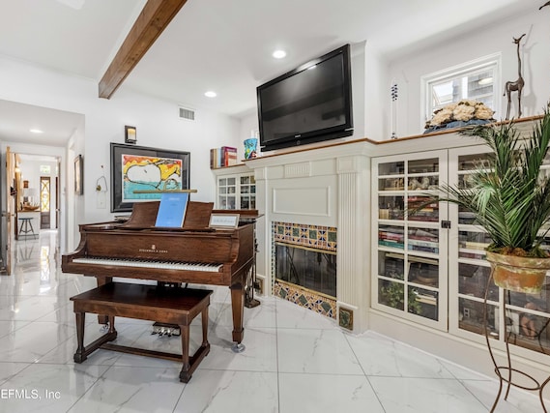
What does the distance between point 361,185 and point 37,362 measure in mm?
2901

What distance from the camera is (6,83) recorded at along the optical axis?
250cm

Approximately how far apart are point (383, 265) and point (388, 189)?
2.29ft

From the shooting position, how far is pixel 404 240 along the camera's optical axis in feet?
7.47

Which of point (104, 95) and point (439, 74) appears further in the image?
point (104, 95)

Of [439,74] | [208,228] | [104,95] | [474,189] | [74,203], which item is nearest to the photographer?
[474,189]

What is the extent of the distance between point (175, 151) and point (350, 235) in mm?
2757

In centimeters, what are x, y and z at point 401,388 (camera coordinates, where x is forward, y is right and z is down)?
(174, 82, 118)

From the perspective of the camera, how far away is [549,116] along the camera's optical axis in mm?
1279

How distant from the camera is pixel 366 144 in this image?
2263mm

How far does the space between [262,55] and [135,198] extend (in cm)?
238

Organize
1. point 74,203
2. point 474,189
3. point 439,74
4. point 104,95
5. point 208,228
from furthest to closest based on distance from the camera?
point 74,203 > point 104,95 > point 439,74 > point 208,228 > point 474,189

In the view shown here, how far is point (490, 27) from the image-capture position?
217cm

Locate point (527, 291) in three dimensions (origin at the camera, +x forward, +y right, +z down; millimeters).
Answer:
(1334, 1230, 416)

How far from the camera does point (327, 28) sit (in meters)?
2.19

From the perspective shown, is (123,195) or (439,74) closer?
(439,74)

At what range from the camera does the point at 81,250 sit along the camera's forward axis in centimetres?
208

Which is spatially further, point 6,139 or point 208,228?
point 6,139

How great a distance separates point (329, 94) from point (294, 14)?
2.40 ft

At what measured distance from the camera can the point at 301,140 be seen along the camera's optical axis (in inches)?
109

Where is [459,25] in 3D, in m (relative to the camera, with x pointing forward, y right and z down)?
(2.18, 1.49, -1.47)

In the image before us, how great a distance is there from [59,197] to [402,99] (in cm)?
678

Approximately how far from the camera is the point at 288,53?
8.35ft
